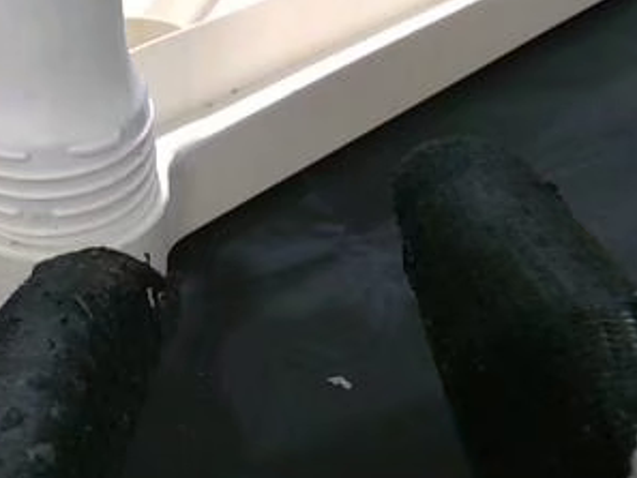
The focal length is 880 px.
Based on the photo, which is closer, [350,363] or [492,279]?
[492,279]

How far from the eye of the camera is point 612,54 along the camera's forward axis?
38.4 centimetres

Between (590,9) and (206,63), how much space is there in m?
0.205

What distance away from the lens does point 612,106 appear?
0.352 m

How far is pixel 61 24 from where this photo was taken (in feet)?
0.591

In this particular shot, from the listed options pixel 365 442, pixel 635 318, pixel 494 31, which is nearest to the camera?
pixel 635 318

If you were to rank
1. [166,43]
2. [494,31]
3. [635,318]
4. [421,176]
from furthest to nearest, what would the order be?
[494,31], [166,43], [421,176], [635,318]

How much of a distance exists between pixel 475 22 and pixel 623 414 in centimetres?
29.1

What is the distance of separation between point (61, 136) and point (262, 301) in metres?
0.084

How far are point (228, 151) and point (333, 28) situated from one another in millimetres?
99

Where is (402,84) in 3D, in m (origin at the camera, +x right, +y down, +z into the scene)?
(0.028, -0.055, 0.319)

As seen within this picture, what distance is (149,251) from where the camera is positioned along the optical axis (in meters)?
0.228

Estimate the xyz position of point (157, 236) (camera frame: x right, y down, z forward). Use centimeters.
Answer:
(-4.4, 0.0, 23.0)

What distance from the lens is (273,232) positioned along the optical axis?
0.904 feet

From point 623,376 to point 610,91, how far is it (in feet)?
1.038

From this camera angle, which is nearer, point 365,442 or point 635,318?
point 635,318

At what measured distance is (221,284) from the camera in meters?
0.257

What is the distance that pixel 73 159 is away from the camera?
196 millimetres

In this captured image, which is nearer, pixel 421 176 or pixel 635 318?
pixel 635 318

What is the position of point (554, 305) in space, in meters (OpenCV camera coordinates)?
(0.018, 0.005, 0.073)

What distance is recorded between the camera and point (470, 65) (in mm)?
352

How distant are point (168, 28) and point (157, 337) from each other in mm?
227

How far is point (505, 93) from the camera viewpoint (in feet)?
1.154
